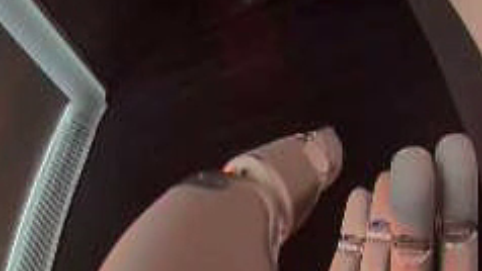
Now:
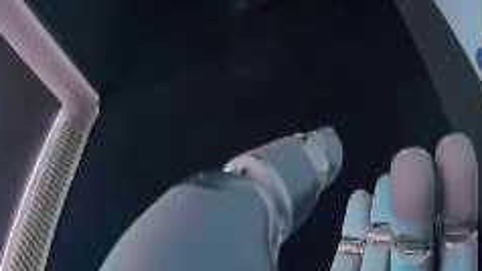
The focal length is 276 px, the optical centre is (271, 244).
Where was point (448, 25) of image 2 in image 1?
[461, 21]
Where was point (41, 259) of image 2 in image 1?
[50, 255]
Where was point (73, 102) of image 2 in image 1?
[80, 97]
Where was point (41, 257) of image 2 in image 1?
[50, 253]
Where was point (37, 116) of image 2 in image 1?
[44, 112]
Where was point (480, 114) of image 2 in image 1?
out of view
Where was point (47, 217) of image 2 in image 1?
[54, 213]
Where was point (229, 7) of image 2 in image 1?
[236, 1]
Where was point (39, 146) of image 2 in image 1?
[46, 142]
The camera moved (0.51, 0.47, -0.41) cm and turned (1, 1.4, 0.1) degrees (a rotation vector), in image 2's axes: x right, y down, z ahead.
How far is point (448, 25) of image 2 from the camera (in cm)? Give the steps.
Match in image 1: (461, 21)
Lens distortion: too large to triangulate
Depth: about 26.1 cm
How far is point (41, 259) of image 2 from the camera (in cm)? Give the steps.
Match in image 1: (50, 255)
Lens distortion: too large to triangulate
Depth: about 127.9 cm
